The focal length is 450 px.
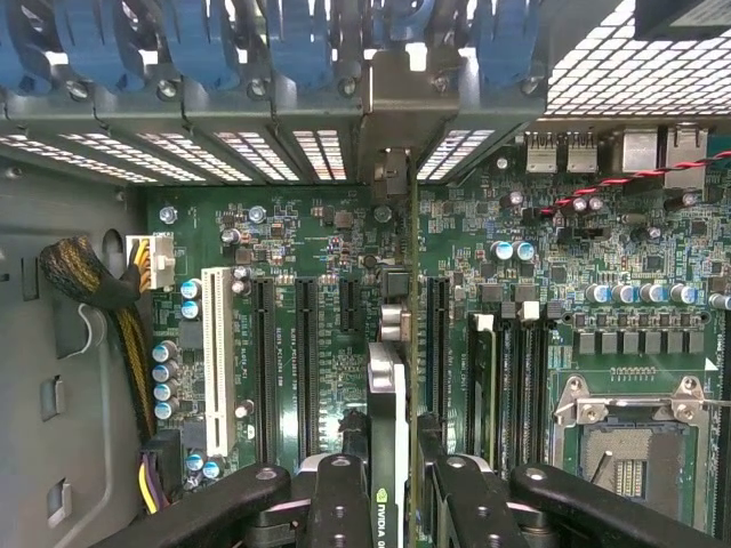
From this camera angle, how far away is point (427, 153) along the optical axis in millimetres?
142

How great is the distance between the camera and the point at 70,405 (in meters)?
0.167

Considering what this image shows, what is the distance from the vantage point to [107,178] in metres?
0.179

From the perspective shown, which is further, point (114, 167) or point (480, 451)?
point (480, 451)

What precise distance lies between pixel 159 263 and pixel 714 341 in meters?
0.263

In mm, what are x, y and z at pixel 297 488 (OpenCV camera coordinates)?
(-15, 48, 103)

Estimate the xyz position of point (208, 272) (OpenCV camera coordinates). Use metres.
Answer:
(-0.069, -0.003, 0.200)

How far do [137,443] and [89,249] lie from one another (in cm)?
11.2

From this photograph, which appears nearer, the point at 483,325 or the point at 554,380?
the point at 483,325

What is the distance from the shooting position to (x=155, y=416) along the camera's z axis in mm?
216

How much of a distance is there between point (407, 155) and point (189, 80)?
0.072m

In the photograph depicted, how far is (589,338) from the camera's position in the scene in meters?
0.211

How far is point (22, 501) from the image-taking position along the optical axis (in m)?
0.143

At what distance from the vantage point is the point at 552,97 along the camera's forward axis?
15.1 cm

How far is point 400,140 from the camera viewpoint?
0.130m

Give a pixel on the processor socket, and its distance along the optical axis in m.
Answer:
(621, 438), 0.217 m

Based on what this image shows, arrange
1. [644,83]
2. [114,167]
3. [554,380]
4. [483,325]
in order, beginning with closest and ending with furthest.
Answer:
[644,83] < [114,167] < [483,325] < [554,380]

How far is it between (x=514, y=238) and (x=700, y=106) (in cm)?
8.4

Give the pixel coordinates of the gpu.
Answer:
[387, 399]
